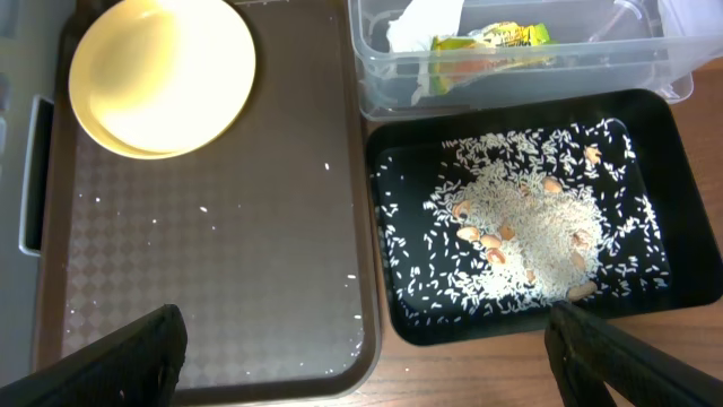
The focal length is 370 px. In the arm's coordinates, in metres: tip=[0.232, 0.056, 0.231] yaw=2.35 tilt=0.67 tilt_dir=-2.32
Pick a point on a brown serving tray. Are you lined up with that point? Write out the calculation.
Brown serving tray: pixel (221, 231)
Spot straight below the gripper: (367, 305)
Error right in the picture ≈ -0.136 m
Error up in the picture ≈ 0.066 m
Picture right, in the arm's axes = (cos(yaw), sin(yaw)) = (cos(2.35), sin(2.35)) = (-0.703, 0.711)
Picture up, in the arm's axes = (-sin(yaw), cos(yaw)) = (-0.711, -0.703)
Move = error right * picture right + error up * picture up = -0.136 * (-0.703, 0.711) + 0.066 * (-0.711, -0.703) = (0.049, -0.143) m
Goal = tip + move = (0.232, 0.056) + (0.049, -0.143) = (0.281, -0.087) m
Length of the move = sqrt(0.049^2 + (-0.143)^2) = 0.151 m
Lined up (within 0.02 m)? 0.151 >= 0.02, so no
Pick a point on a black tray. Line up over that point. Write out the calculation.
Black tray: pixel (408, 141)
Spot straight below the gripper: (367, 305)
Error right in the picture ≈ 0.039 m
Error up in the picture ≈ 0.151 m
Picture right, in the arm's axes = (cos(yaw), sin(yaw)) = (cos(2.35), sin(2.35)) = (-0.703, 0.711)
Picture up, in the arm's axes = (-sin(yaw), cos(yaw)) = (-0.711, -0.703)
Move = error right * picture right + error up * picture up = 0.039 * (-0.703, 0.711) + 0.151 * (-0.711, -0.703) = (-0.135, -0.078) m
Goal = tip + move = (0.232, 0.056) + (-0.135, -0.078) = (0.097, -0.022) m
Length of the move = sqrt((-0.135)^2 + (-0.078)^2) = 0.156 m
Lined up already (within 0.02 m)? 0.156 >= 0.02, so no
